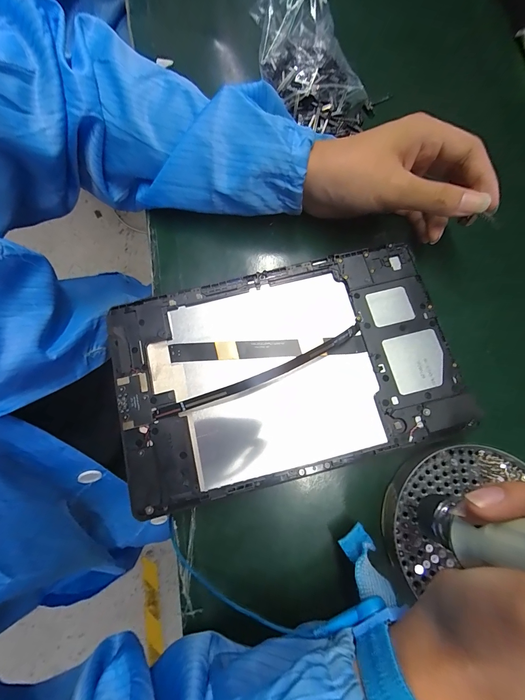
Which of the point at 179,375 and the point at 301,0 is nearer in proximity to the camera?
the point at 179,375

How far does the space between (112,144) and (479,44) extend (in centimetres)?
41.7

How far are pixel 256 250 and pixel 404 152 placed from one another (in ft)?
0.473

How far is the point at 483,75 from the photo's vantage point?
403 mm

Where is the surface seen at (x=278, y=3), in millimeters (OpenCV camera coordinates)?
(16, -352, 303)

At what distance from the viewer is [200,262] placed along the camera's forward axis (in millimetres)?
277

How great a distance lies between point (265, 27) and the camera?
1.015ft

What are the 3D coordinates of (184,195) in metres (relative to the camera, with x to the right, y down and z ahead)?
(-0.064, -0.127, 0.245)

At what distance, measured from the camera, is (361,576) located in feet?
0.565

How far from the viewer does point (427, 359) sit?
0.219m

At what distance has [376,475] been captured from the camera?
0.220 m

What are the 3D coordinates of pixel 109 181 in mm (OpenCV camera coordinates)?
(-147, -162, 286)

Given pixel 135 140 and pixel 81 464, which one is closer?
pixel 135 140

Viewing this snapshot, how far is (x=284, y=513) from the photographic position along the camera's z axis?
0.223m

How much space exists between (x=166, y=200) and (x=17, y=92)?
119 mm

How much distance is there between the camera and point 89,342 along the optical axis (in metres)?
0.305

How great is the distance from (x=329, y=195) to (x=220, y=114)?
98 mm

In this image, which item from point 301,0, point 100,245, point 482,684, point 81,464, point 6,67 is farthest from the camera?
point 100,245

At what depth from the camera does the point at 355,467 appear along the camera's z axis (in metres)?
0.222

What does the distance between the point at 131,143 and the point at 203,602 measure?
354mm

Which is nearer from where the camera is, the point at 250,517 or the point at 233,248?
the point at 250,517

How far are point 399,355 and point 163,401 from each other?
0.174 metres

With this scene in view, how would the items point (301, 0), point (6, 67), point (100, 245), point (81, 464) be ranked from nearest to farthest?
1. point (6, 67)
2. point (81, 464)
3. point (301, 0)
4. point (100, 245)
